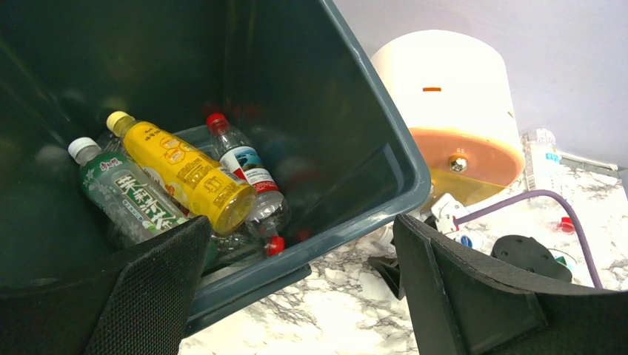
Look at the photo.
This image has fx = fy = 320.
[request] Imagine sliding the bin at [260, 61] to where the marble at [336, 314] is: how far left/right, up/down and forward/back does it go, by the camera's axes? (in millimetres)
[reply] 96 mm to the right; 346 mm down; 125 mm forward
[request] With the yellow bottle as the reference, is the bin at [260, 61] down or up on screen?
[reply] Up
[request] If the yellow bottle were moved to the right, would it end up farther from the gripper?
[reply] Nope
[request] Determine whether a 240 mm forward translation of the gripper leaves the fingertips short of the point level with the yellow bottle.
[reply] Nope
